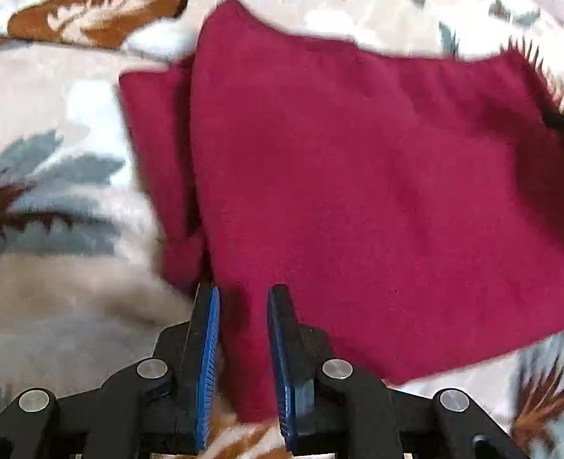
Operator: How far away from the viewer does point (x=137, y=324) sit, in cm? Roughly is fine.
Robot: 16 cm
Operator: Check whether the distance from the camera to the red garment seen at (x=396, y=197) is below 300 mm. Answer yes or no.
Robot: Yes
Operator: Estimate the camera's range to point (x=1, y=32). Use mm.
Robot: 210 mm
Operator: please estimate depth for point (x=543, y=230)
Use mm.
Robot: 224 mm
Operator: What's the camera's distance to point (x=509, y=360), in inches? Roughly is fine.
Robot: 8 in
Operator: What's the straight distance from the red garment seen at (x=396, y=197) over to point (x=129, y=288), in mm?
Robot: 137 mm
